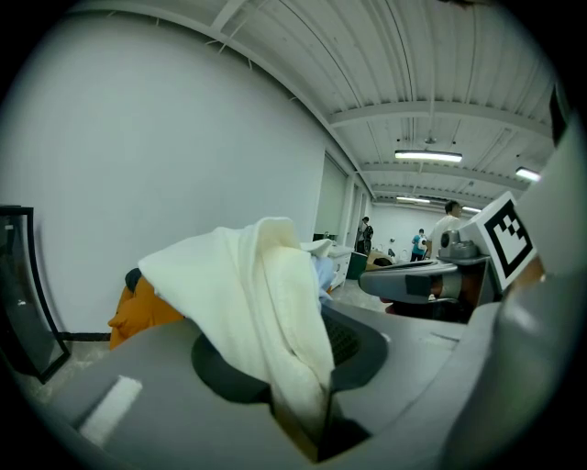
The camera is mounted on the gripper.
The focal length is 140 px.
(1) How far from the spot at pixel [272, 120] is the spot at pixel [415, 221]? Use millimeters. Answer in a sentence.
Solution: The vector from the spot at pixel [415, 221] to the spot at pixel [272, 120] has a length of 6001 mm.
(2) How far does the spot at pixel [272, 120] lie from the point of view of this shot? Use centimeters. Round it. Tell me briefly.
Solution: The depth of the spot at pixel [272, 120] is 128 cm.
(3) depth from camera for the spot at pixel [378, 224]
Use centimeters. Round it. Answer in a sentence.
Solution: Looking through the camera, the spot at pixel [378, 224] is about 525 cm away.
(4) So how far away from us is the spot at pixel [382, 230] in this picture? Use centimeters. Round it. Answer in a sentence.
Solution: The spot at pixel [382, 230] has a depth from the camera of 516 cm.
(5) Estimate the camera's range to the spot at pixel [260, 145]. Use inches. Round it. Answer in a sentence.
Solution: From the viewpoint of this photo, the spot at pixel [260, 145] is 49 in away.
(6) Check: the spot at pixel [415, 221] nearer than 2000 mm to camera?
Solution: no
